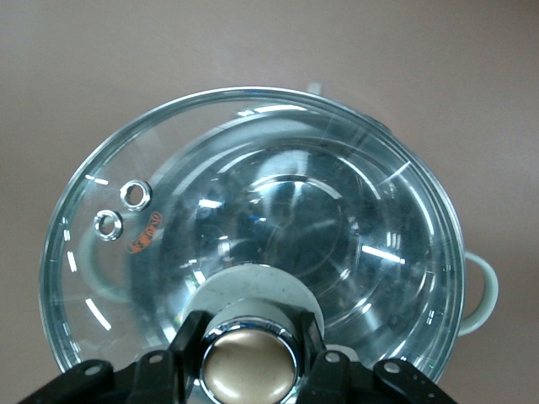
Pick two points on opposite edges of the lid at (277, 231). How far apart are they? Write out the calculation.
Real span ≈ 23.3 cm
Opposite edges: (50, 226), (461, 236)
Span in pixels = √((461 − 50)² + (236 − 226)²) = 411 px
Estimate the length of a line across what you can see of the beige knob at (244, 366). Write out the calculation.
Real span ≈ 3.7 cm
Opposite edges: (203, 366), (294, 366)
Span in pixels = 294 − 203 = 91 px
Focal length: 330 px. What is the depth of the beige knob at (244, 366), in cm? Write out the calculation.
Depth = focal length × real span / span in pixels = 330 × 3.7 / 91 = 13.4 cm
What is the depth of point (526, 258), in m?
0.366
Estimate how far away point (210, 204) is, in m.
0.241
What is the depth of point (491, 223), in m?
0.357
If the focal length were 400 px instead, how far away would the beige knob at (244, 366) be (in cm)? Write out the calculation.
Depth = focal length × real span / span in pixels = 400 × 3.7 / 91 = 16.3 cm
